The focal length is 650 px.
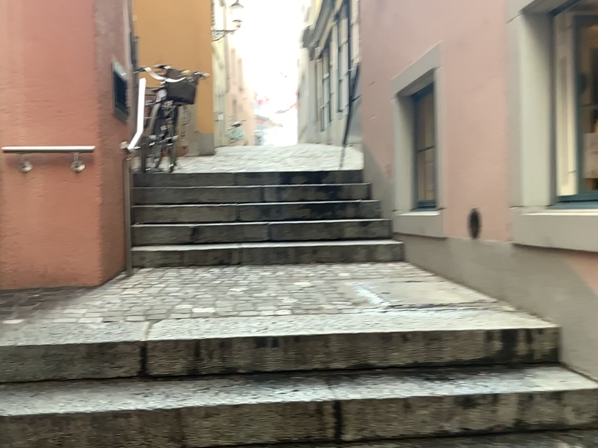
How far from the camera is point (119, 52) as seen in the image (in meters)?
4.46

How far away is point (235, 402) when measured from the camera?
2.44 metres

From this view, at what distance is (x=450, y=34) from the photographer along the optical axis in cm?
398

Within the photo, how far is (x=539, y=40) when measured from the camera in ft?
10.1

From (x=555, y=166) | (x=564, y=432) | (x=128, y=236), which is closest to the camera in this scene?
(x=564, y=432)

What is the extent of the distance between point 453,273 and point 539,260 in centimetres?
98

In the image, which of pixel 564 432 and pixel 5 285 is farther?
pixel 5 285

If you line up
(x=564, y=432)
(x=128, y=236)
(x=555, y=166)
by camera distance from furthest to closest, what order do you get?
(x=128, y=236)
(x=555, y=166)
(x=564, y=432)

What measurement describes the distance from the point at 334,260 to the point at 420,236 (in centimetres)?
67

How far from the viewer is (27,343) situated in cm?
251

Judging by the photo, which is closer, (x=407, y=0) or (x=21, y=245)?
(x=21, y=245)

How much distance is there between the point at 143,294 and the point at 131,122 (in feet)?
5.44

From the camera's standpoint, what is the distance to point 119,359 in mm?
2548

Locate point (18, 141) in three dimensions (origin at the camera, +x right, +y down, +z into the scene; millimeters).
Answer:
(-1668, -491, 3794)

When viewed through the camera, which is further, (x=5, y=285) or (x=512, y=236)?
(x=5, y=285)

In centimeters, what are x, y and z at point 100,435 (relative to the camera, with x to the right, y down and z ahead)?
(-69, 74, 225)

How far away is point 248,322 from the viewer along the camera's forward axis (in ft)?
9.24

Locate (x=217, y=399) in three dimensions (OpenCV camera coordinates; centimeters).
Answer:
(-31, 66, 245)

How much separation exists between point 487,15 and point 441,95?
0.82 m

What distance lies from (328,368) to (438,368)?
0.46 meters

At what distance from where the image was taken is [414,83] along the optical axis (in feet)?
15.5

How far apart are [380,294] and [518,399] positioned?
1.23 metres

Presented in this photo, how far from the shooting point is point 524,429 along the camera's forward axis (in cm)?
241
